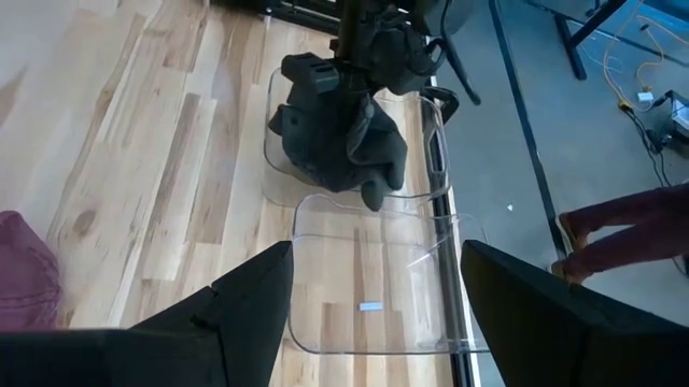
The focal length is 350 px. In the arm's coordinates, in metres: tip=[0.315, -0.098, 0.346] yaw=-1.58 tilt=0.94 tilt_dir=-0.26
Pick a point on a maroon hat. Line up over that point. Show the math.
Maroon hat: pixel (29, 285)
Where the gripper would land: (261, 362)
Offset right in the picture: about -0.239 m
Offset up in the picture: about 0.060 m
Picture right, in the arm's axes = (cos(yaw), sin(yaw)) = (cos(-1.58), sin(-1.58)) = (-0.009, -1.000)
Picture up, in the arm's axes = (-sin(yaw), cos(yaw)) = (1.000, -0.009)
Move = offset right * picture right + offset up * picture up = -0.239 * (-0.009, -1.000) + 0.060 * (1.000, -0.009) = (0.062, 0.238) m
Goal = tip + move = (0.315, -0.098) + (0.062, 0.238) = (0.377, 0.140) m
Length of the move = sqrt(0.062^2 + 0.238^2) = 0.246 m
Lined up before moving (within 0.02 m)? 0.246 >= 0.02, so no
